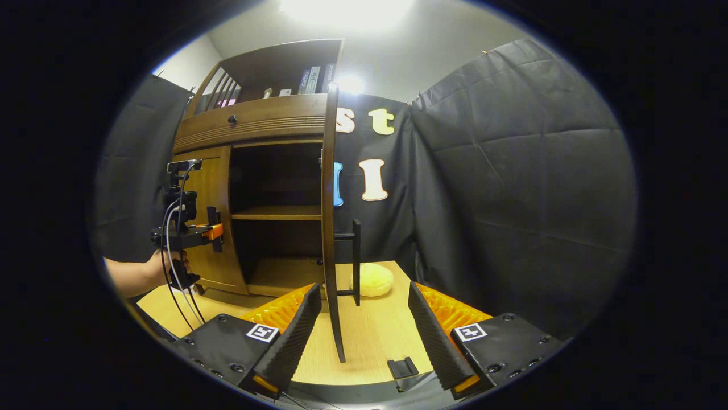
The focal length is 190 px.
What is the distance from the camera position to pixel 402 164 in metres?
1.224

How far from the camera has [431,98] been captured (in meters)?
0.922

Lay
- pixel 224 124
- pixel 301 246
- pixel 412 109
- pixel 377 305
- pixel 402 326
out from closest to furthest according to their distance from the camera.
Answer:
1. pixel 224 124
2. pixel 402 326
3. pixel 377 305
4. pixel 301 246
5. pixel 412 109

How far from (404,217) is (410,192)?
0.196m

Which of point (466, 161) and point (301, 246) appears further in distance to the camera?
point (301, 246)

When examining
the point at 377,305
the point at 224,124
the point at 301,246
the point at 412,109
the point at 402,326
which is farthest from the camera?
the point at 412,109

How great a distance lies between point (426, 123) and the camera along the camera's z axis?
0.994 metres

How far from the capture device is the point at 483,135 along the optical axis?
0.567 metres

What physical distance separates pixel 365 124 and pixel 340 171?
46.0 cm

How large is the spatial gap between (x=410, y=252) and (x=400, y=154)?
2.535ft

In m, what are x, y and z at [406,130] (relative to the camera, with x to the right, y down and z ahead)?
(0.305, -0.666, 1.226)

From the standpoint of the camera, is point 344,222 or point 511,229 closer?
point 511,229

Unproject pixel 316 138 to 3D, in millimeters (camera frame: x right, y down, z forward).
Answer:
(-125, -206, 422)

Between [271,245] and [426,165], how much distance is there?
3.309 ft

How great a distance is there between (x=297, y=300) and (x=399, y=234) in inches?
45.77

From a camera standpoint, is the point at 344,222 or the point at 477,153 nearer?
the point at 477,153

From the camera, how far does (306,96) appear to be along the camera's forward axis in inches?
15.54

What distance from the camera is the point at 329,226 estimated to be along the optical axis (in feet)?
0.598

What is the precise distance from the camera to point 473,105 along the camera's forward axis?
58.6cm

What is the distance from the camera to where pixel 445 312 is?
89 mm

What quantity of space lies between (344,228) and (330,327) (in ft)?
2.624

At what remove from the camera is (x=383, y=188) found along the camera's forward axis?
121.5cm

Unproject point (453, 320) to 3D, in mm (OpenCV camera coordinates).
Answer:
(51, 73, 79)
